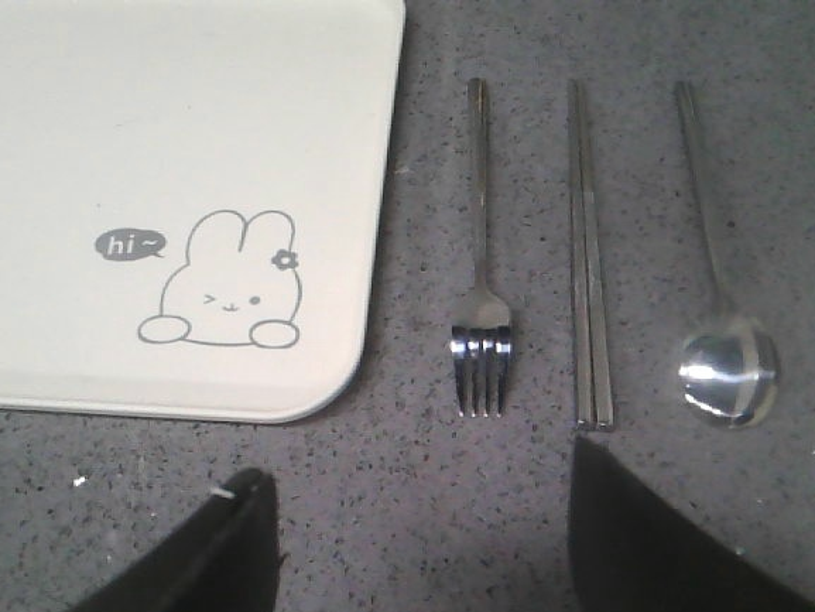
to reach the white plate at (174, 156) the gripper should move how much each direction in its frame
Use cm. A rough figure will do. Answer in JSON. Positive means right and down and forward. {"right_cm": -12, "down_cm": -3, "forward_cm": 25}
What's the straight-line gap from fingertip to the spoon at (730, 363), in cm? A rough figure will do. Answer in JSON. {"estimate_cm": 20}
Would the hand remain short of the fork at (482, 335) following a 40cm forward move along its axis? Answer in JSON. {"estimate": false}
